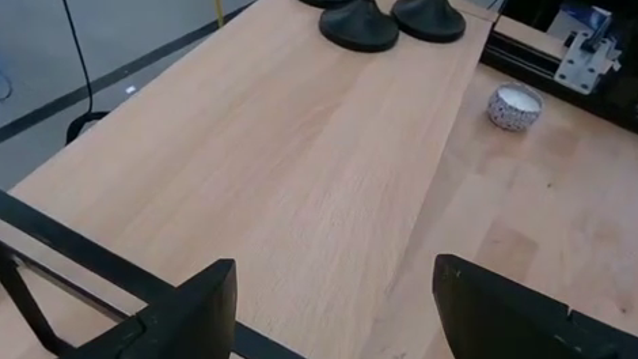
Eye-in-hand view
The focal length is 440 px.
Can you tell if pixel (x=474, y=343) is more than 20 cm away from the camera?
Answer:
No.
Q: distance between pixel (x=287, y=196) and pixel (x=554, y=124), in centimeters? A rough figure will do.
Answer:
About 49 cm.
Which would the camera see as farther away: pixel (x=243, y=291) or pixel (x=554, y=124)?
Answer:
Pixel (x=554, y=124).
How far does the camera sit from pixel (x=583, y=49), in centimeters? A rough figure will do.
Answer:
About 70 cm.
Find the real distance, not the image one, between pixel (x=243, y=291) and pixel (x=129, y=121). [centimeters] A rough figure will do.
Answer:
About 13 cm.
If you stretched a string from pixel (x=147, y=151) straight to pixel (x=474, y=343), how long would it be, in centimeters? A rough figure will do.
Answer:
About 21 cm.
